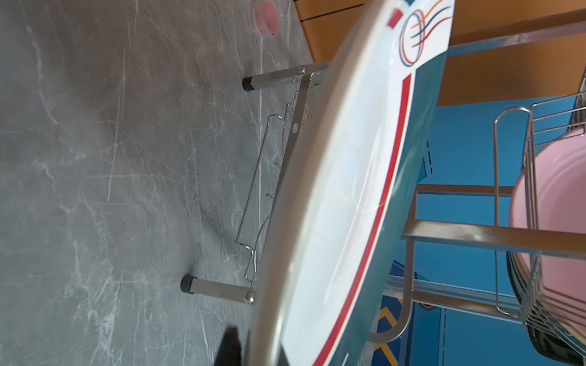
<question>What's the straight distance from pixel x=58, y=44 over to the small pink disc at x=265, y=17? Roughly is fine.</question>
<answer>They're about 279 millimeters apart.</answer>
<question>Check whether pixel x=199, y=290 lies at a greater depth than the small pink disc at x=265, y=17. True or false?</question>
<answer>False</answer>
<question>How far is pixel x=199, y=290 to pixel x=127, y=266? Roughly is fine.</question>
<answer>Around 72 millimeters, point to point.</answer>
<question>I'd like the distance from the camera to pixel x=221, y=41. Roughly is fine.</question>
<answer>371 millimeters from the camera.</answer>
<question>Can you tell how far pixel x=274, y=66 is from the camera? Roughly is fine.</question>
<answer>Around 478 millimeters.</answer>
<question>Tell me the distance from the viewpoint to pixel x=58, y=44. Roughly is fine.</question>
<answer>I'd estimate 215 millimeters.</answer>
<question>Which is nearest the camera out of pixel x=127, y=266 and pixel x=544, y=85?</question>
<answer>Going with pixel x=127, y=266.</answer>
